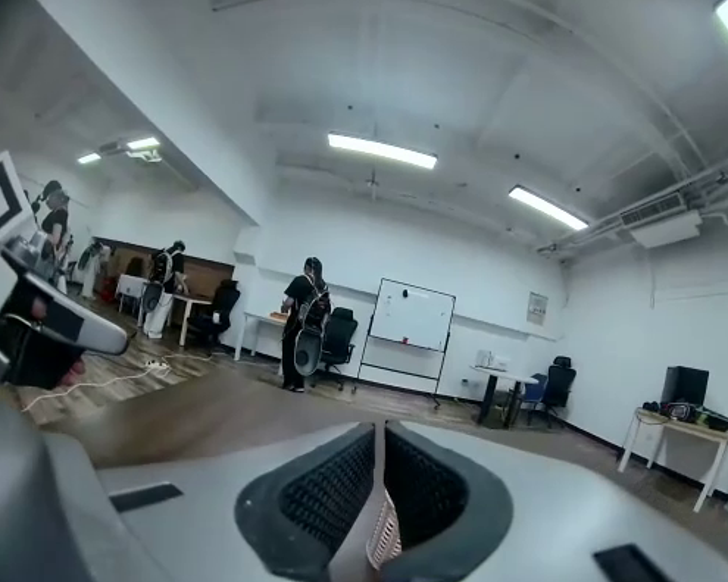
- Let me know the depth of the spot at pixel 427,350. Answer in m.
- About 3.259 m from the camera.
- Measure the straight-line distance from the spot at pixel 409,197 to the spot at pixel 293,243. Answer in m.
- Around 2.006 m, point to point.
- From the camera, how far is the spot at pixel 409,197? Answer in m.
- The depth is 3.412 m.
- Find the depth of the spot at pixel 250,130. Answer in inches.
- That's 98.1 in.
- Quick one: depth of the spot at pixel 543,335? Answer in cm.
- 327.2 cm or so.
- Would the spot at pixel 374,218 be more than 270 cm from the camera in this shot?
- yes
